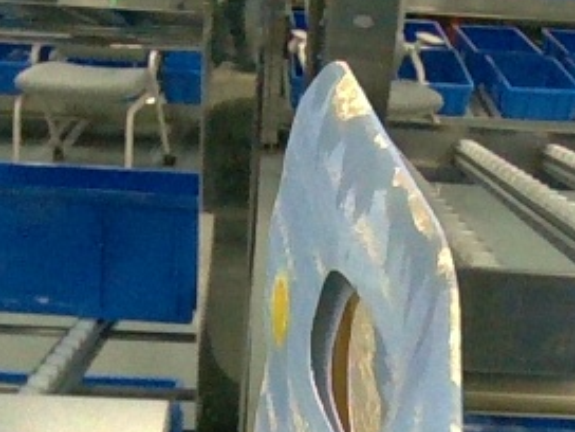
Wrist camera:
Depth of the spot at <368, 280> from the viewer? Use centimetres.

I'd say 9.8cm.

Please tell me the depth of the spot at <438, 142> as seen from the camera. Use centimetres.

137.4cm or so.

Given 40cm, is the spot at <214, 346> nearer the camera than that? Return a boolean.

False

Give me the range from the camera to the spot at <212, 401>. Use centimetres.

67.9cm from the camera.

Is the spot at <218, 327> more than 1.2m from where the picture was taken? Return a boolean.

False

